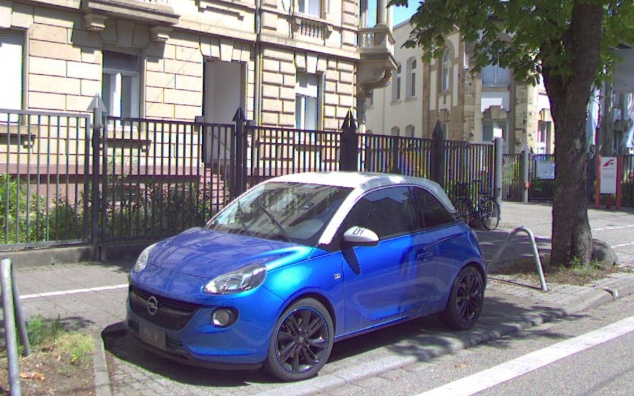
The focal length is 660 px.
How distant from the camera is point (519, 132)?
29.8m

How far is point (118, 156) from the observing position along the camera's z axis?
1541cm

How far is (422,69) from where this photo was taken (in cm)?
3453

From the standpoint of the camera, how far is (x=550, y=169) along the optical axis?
85.3 ft

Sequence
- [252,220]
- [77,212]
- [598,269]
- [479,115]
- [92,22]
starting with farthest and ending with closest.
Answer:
[479,115]
[92,22]
[598,269]
[77,212]
[252,220]

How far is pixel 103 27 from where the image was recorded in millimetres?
14971

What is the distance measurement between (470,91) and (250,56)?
1477cm

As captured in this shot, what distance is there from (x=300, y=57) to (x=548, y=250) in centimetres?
1063

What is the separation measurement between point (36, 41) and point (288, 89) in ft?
24.4

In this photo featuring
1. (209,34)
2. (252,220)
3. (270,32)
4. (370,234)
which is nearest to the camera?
(370,234)

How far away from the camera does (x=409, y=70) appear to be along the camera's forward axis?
119 feet

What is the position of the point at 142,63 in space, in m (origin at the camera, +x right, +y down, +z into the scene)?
(-4.31, -3.20, 15.87)

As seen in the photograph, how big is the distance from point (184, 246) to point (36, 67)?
10.5m

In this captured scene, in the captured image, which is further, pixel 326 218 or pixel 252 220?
pixel 252 220

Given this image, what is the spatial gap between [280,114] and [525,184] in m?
11.4

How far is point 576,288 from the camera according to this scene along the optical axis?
866cm

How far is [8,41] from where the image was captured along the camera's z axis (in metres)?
13.6

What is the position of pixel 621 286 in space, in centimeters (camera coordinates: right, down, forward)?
(381, 106, 873)

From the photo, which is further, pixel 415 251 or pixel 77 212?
pixel 77 212

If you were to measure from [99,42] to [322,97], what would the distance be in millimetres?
7517

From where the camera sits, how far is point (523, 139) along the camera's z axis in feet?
97.5

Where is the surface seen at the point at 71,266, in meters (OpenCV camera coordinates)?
(-3.15, 0.85, 8.25)
